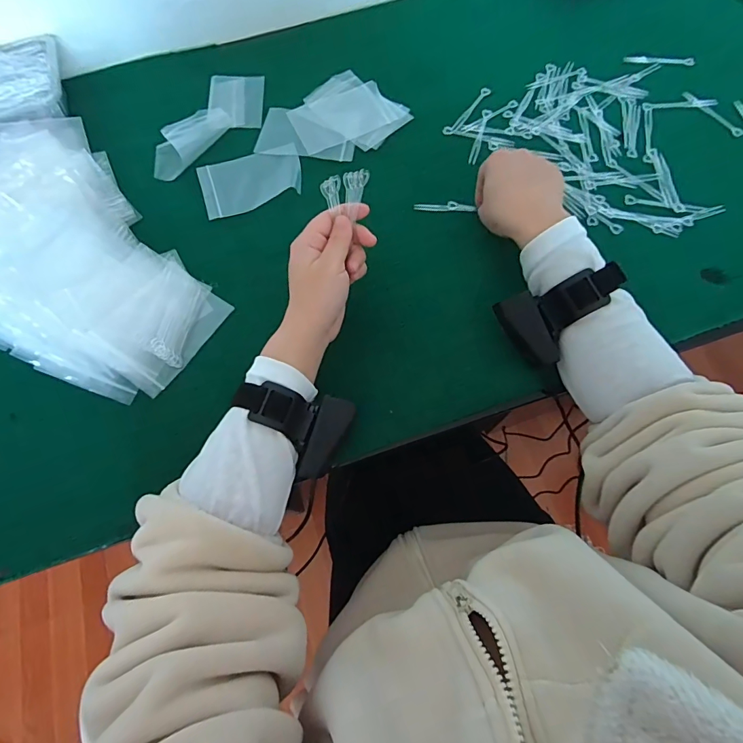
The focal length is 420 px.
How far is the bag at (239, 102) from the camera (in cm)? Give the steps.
Edge pixels: (207, 103), (263, 103)
Physical size: about 7.1 cm
Size in pixels = 263 - 207 = 56 px
Distance = focal length * physical size / size in pixels = 420 * 7.1 / 56 = 53.2 cm
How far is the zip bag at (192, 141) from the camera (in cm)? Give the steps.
Edge pixels: (154, 177), (225, 111)
Physical size: about 11.6 cm
Size in pixels = sqrt((225 - 154)^2 + (177 - 111)^2) = 97 px
Distance = focal length * physical size / size in pixels = 420 * 11.6 / 97 = 50.2 cm
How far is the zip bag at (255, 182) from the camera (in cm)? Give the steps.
Edge pixels: (202, 195), (301, 171)
Physical size: about 11.9 cm
Size in pixels = sqrt((301 - 202)^2 + (195 - 171)^2) = 102 px
Distance = focal length * physical size / size in pixels = 420 * 11.9 / 102 = 49.0 cm
